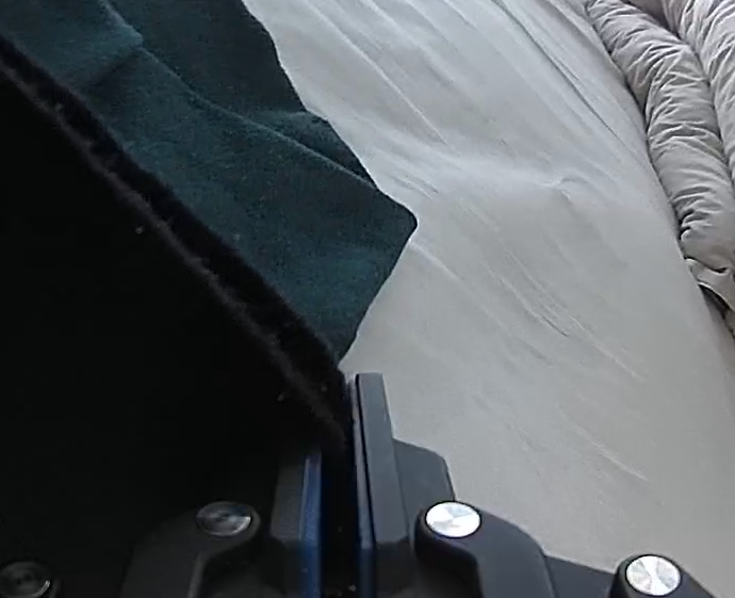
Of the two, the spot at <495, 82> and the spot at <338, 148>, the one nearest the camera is the spot at <338, 148>.
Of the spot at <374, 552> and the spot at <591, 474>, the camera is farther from the spot at <591, 474>.
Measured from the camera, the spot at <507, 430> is 34.5 cm away.
